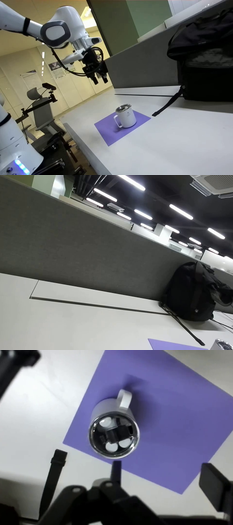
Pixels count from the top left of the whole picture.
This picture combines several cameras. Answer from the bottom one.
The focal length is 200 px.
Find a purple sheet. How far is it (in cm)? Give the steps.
Pixel: (179, 426)
Edges: (89, 386), (220, 446)
Size in the image = sqrt((220 - 89)^2 + (446 - 386)^2) = 144 px
Actual size: about 32.5 cm
Distance = focal length * actual size / size in the image = 200 * 32.5 / 144 = 45.1 cm
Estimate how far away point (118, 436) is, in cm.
33.6
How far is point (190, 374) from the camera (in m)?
0.39
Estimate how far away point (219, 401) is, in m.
0.42
